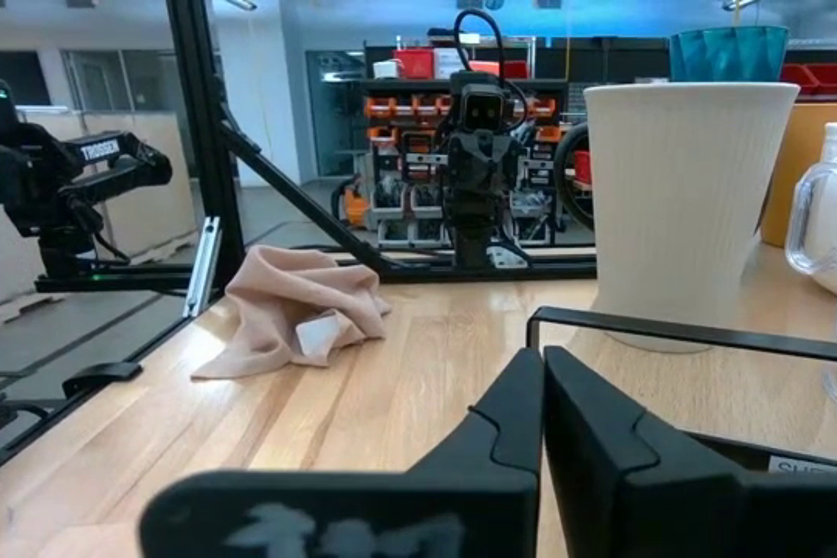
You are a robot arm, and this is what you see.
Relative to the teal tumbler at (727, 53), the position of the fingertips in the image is lower.
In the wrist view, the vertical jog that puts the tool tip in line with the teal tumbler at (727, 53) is 85 millimeters up.
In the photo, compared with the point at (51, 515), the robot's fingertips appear higher.
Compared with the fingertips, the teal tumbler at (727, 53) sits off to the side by 167 millimeters right.
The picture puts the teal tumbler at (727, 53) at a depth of 376 millimeters.
